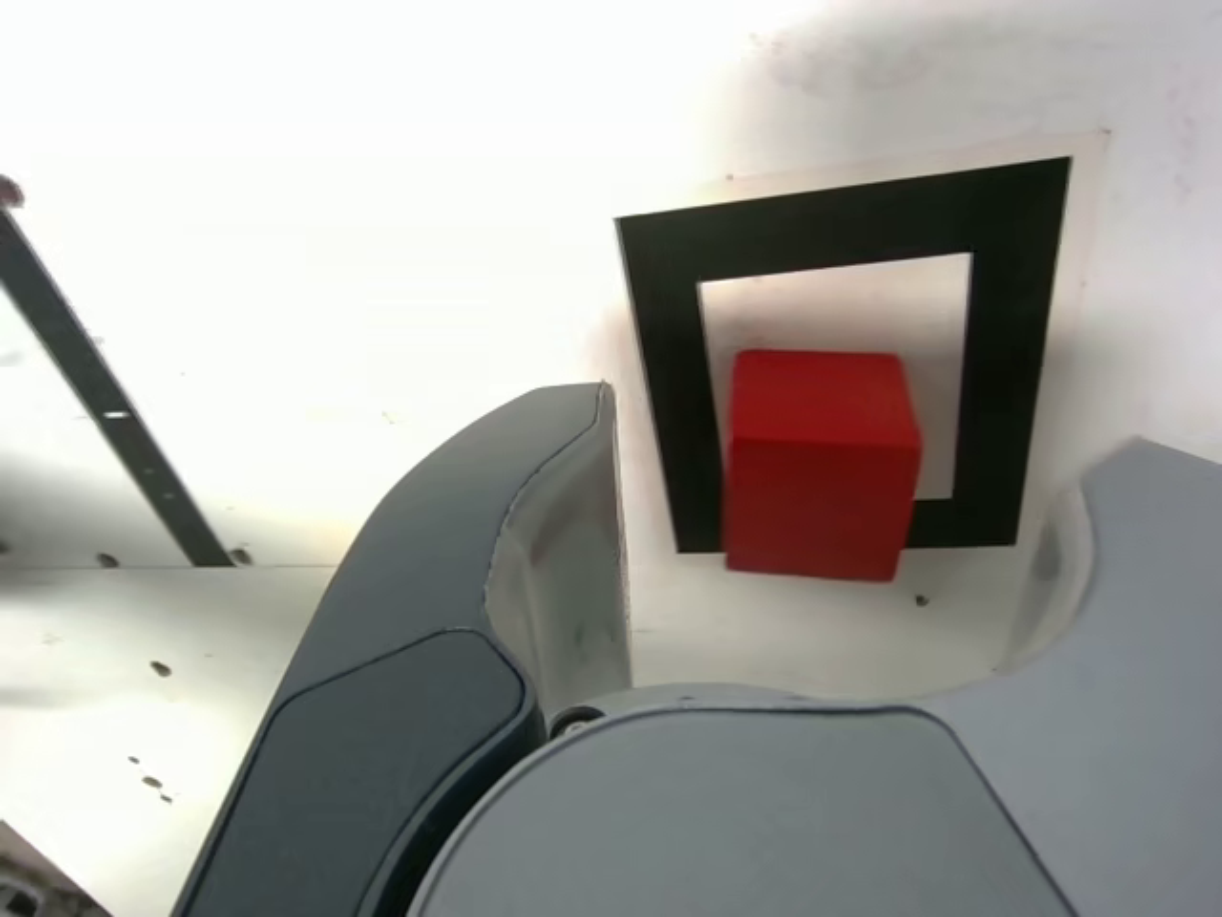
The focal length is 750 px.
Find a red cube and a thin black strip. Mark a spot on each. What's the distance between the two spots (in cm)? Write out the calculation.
Red cube: pixel (825, 438), depth ≈ 15.8 cm
Thin black strip: pixel (27, 281), depth ≈ 22.1 cm
Offset across the image ≈ 22.5 cm
Depth offset = 22.1 - 15.8 = 6.3 cm
Straight-line distance = √(offset across the image² + depth offset²) = √(22.5² + 6.3²) = 23.4 cm
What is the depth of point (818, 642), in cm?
24.7
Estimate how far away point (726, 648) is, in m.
0.257
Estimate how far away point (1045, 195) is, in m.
0.157
